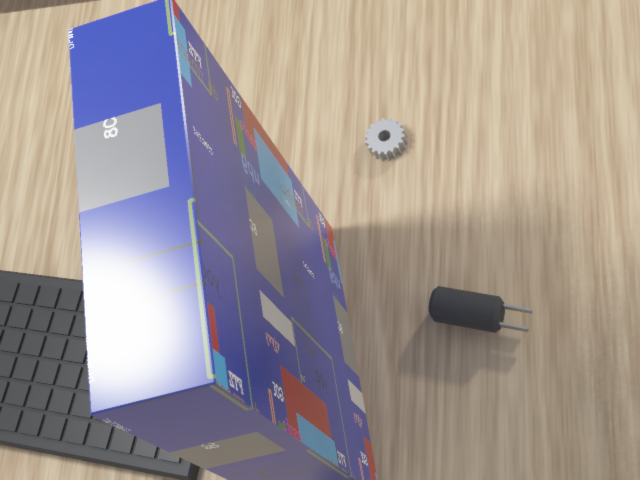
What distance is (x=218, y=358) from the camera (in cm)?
41.1

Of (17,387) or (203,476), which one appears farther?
(17,387)

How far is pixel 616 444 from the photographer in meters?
0.62

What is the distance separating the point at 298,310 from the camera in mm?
568

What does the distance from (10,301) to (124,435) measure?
0.498 ft

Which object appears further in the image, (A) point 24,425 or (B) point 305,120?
(B) point 305,120

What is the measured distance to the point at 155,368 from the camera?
0.41 meters

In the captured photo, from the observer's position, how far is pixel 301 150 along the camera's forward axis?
0.77 m

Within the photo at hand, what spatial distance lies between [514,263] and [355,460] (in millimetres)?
180

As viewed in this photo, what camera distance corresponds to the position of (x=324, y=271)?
668 mm

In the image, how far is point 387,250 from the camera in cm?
72.0

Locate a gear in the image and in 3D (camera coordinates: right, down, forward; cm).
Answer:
[389, 145], at (5.1, -6.9, 73.8)

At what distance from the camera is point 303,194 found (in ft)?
2.19

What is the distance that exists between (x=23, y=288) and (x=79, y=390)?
0.328 ft

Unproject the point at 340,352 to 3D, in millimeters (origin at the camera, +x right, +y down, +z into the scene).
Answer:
(13, 72, 650)

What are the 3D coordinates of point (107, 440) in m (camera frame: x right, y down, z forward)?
(-0.148, 0.140, 0.706)

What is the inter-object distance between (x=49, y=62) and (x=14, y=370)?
28.2cm

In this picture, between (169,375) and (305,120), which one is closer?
(169,375)
